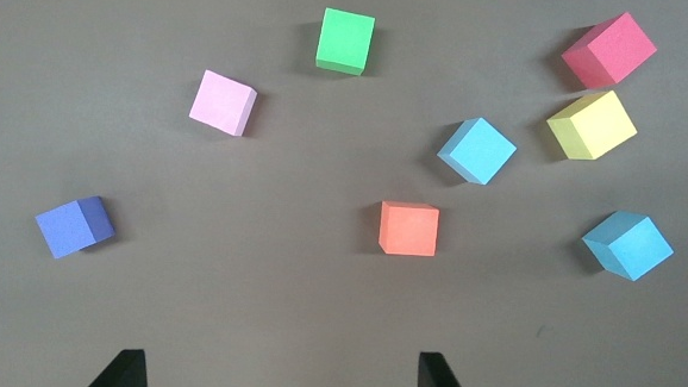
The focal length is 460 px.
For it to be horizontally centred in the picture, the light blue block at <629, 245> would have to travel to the left.
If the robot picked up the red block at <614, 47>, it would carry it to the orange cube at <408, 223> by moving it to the left in the frame.
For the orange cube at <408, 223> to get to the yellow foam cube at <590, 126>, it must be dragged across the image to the right.
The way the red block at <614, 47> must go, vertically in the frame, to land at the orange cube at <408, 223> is down.
